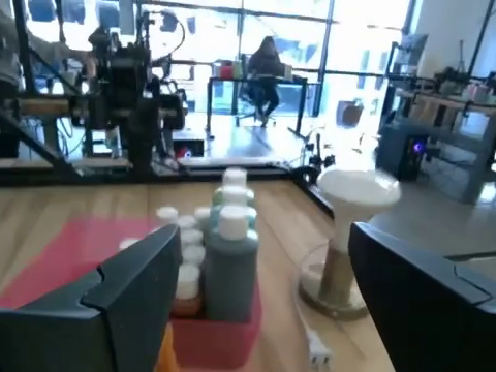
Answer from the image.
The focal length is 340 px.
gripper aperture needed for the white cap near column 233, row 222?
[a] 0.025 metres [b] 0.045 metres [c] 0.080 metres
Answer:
[a] 0.025 metres
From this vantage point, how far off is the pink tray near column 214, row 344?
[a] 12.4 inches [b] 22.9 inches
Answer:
[a] 12.4 inches
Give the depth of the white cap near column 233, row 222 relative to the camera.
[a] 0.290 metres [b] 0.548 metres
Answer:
[a] 0.290 metres
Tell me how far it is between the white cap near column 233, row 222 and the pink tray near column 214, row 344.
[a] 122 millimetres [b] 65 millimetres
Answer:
[a] 122 millimetres
